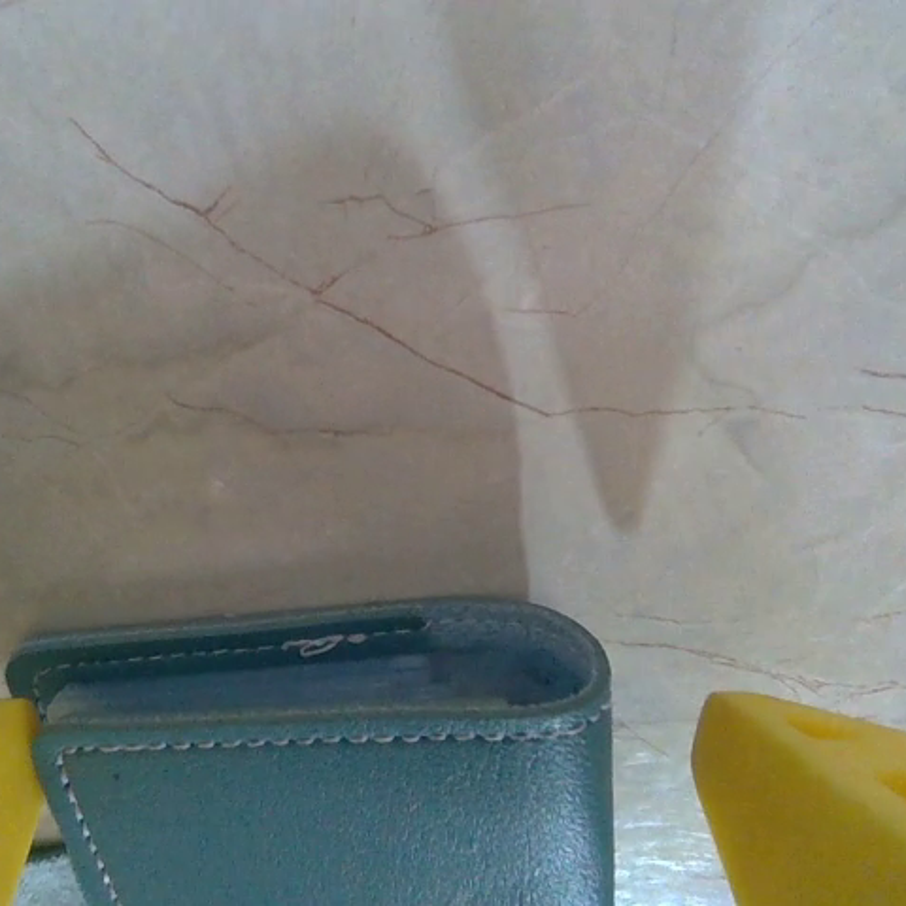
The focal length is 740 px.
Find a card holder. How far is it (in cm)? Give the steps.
Position in the image: (404, 750)
Edge pixels: (34, 752), (610, 752)
Size in pixels = 610 - 34 = 576 px
True size: about 6.9 cm
Depth = focal length * true size / size in pixels = 740 * 6.9 / 576 = 8.9 cm
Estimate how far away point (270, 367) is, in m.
0.086
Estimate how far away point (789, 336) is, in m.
0.083
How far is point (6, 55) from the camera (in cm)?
7.4
